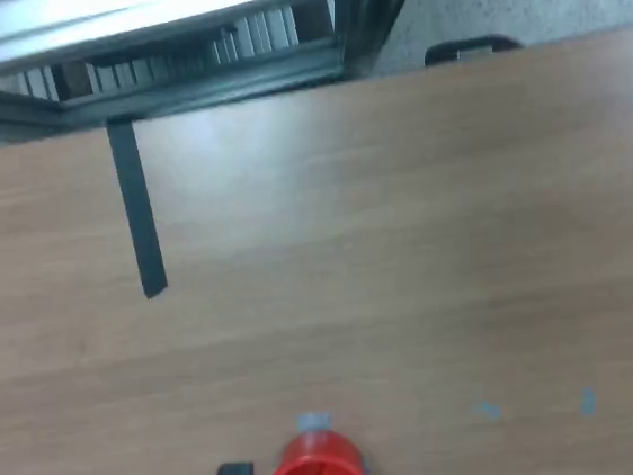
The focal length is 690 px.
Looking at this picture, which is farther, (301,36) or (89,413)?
(301,36)

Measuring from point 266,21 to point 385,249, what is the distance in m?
0.69

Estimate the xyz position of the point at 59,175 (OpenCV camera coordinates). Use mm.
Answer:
(-233, -57, 625)

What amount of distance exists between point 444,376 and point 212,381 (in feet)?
0.71

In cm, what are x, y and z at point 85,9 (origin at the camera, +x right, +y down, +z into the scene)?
(-18.3, -18.0, 54.8)

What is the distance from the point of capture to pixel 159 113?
1179mm

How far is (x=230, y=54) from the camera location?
118.9 cm

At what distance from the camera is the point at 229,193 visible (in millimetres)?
623

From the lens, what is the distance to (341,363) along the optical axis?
64.0 centimetres

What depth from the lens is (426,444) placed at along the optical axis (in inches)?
25.50

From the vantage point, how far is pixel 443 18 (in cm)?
127.9

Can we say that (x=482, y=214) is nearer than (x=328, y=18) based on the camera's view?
Yes

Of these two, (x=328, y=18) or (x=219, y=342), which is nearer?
(x=219, y=342)

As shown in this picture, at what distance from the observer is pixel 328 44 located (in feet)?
3.82

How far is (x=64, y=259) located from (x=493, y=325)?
39.9 centimetres

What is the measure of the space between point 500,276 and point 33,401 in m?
0.45

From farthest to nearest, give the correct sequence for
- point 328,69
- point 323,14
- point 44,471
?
point 323,14
point 328,69
point 44,471

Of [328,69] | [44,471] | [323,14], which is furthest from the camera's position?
[323,14]

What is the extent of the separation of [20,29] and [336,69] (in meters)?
0.68

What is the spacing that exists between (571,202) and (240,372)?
33.7cm

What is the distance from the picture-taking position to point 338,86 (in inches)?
24.04

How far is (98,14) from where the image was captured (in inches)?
21.58

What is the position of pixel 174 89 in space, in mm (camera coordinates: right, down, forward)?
(-242, -252, 1172)
